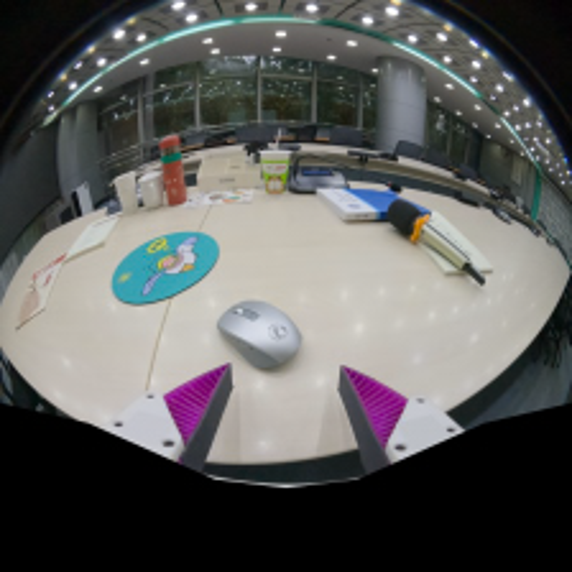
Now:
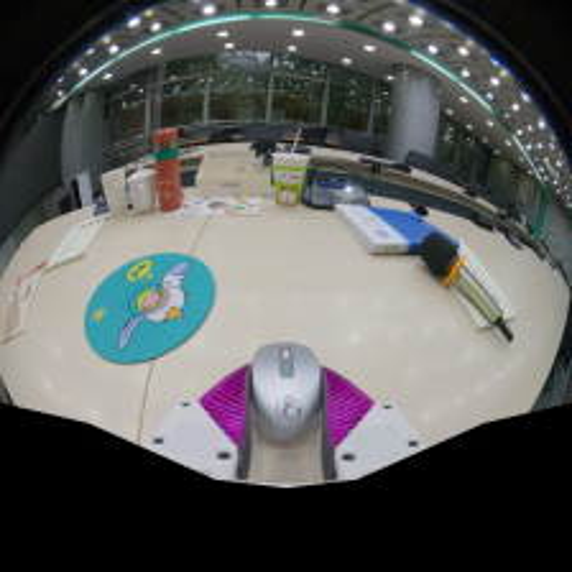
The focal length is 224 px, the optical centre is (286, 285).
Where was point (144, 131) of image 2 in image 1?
[138, 141]
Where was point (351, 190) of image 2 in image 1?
[332, 176]
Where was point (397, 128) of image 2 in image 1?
[385, 120]
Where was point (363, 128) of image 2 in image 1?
[354, 123]
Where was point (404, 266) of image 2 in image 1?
[375, 231]
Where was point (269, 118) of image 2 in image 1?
[260, 119]
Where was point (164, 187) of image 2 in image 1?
[171, 185]
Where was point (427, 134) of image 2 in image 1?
[416, 123]
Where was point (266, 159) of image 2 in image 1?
[256, 157]
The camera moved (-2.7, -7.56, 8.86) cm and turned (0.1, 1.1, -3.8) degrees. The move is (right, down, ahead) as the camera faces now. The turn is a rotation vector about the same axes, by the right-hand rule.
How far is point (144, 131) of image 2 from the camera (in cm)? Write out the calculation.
Match in image 1: (138, 141)
Lens distortion: too large to triangulate
Depth by eye ≈ 324.2 cm
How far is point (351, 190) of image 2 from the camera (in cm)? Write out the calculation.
Match in image 1: (332, 176)
Lens distortion: too large to triangulate
Depth by eye ≈ 58.5 cm
